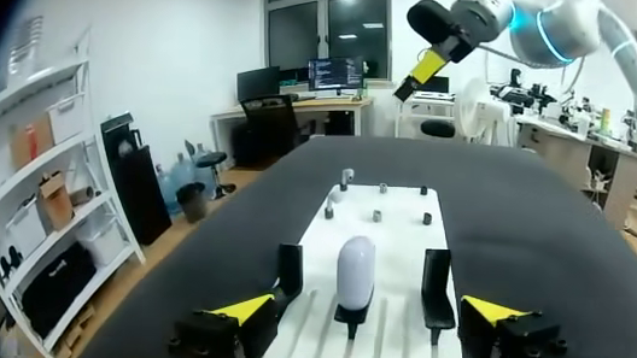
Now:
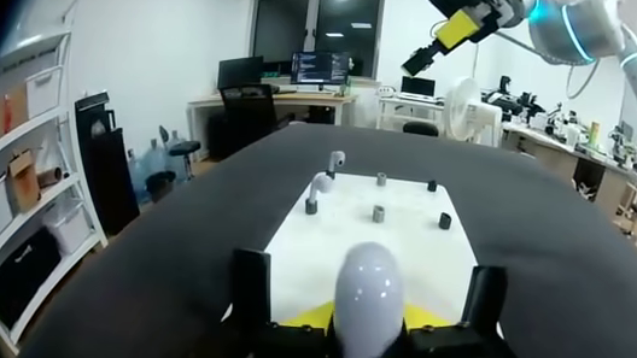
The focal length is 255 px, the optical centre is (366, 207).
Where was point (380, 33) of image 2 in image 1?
[391, 34]
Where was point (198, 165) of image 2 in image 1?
[225, 174]
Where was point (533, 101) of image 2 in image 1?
[544, 92]
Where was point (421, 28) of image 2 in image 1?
hidden
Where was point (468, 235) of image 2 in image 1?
[446, 229]
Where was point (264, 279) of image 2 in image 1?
[298, 261]
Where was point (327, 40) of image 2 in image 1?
[341, 43]
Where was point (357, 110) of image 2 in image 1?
[376, 111]
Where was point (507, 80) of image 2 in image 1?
[517, 72]
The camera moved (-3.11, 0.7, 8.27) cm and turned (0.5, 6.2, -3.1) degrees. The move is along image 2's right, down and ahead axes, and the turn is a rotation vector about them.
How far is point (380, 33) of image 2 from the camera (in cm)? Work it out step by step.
Match in image 1: (391, 34)
Lens distortion: too large to triangulate
Depth by eye: about 225.4 cm
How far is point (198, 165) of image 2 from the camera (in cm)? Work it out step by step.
Match in image 1: (225, 174)
Lens distortion: too large to triangulate
Depth by eye: about 228.1 cm
